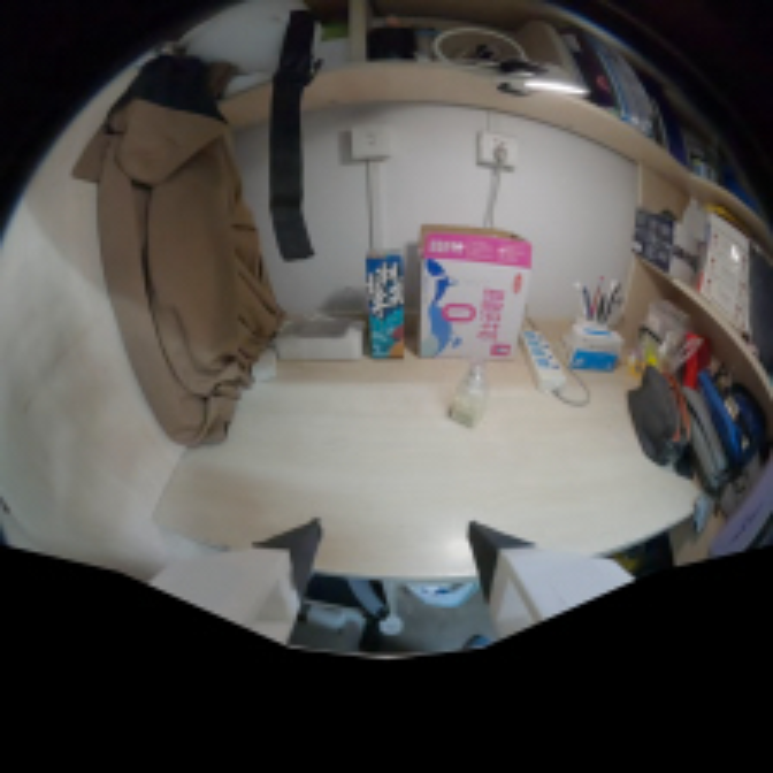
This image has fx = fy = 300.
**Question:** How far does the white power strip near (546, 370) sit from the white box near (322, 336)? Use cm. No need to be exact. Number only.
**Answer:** 49

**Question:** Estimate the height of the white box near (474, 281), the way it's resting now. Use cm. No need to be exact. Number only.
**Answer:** 28

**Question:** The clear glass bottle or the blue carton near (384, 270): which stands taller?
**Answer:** blue carton

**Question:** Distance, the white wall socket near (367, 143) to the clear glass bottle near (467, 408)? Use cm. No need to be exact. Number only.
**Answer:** 62

